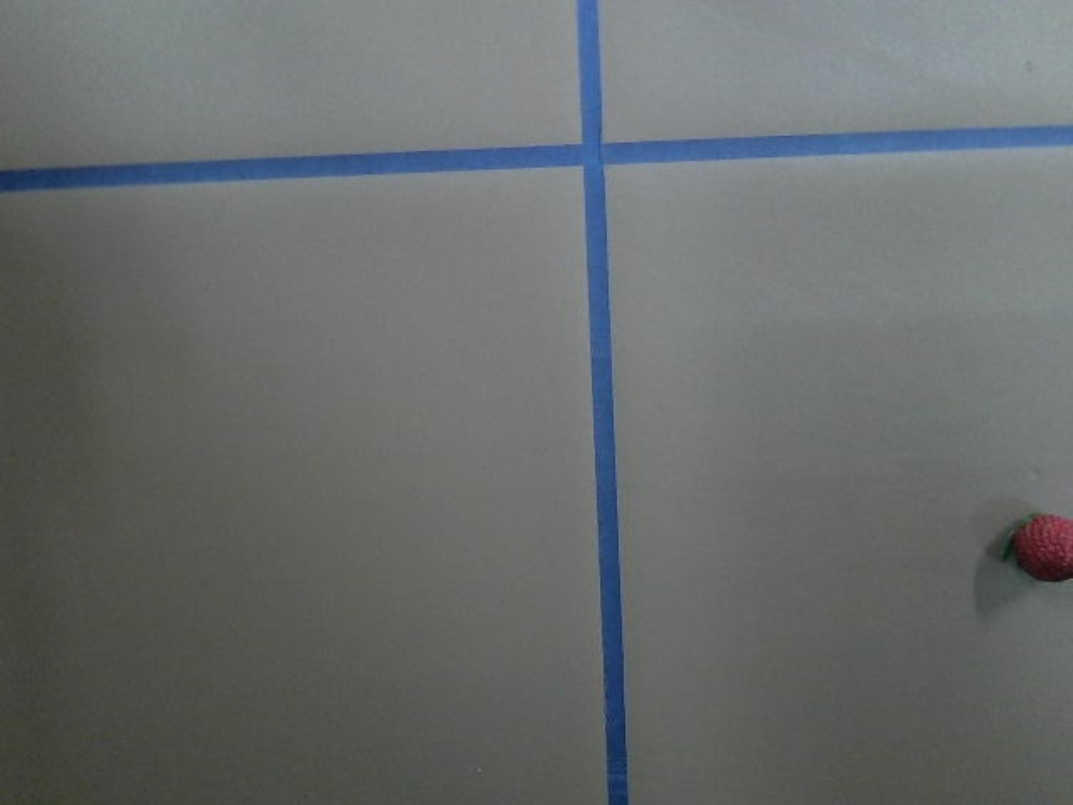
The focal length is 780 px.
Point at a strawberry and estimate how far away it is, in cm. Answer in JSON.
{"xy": [1041, 540], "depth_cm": 35.0}
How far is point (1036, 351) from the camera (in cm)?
36.8
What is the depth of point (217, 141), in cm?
35.8
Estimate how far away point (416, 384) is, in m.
0.366
